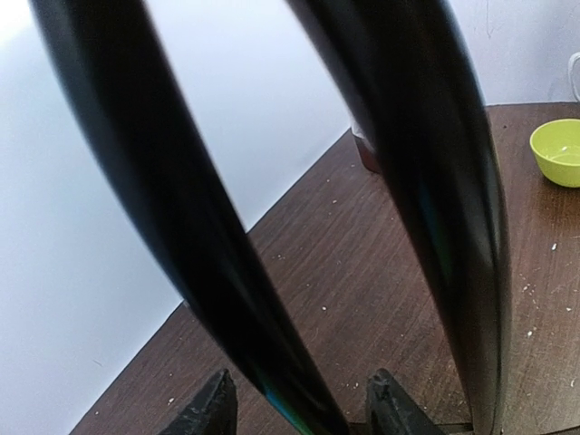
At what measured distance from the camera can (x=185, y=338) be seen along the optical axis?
0.445m

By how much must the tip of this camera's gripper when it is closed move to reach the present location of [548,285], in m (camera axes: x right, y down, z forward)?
(0.237, 0.003, 0.125)

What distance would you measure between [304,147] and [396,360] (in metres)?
0.557

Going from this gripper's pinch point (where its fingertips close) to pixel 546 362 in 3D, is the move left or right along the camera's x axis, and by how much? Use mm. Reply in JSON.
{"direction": "right", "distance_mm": 201}

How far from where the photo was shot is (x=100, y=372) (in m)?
0.453

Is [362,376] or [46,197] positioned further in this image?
[46,197]

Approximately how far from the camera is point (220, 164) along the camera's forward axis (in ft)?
1.934

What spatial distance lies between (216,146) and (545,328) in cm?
59.4

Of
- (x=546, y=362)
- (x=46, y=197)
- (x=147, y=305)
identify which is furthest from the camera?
(x=147, y=305)

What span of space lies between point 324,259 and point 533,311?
10.94 inches

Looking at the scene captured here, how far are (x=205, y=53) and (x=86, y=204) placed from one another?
37.9 cm

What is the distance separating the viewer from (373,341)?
0.944ft

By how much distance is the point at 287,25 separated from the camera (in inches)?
25.85

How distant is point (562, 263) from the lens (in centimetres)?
22.2

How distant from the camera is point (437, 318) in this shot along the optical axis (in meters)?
0.268

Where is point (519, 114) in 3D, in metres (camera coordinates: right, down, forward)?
(0.406, -0.205, 0.432)

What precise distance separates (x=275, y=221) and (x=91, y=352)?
17.32 inches

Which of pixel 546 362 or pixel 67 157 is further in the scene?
pixel 67 157

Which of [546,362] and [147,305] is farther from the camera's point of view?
[147,305]

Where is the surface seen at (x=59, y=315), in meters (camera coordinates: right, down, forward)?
(-0.422, 0.158, 0.411)

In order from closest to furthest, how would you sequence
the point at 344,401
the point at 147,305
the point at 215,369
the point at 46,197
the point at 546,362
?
the point at 546,362 < the point at 344,401 < the point at 215,369 < the point at 46,197 < the point at 147,305

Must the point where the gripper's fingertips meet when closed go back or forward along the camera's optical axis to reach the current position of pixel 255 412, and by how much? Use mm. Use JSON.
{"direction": "forward", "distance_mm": 191}

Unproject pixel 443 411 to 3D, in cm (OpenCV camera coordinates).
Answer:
(11.8, 15.0, 19.7)

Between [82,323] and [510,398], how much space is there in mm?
615

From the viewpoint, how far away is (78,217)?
43.1 cm

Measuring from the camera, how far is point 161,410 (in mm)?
343

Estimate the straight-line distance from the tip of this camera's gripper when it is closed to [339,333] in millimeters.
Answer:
236
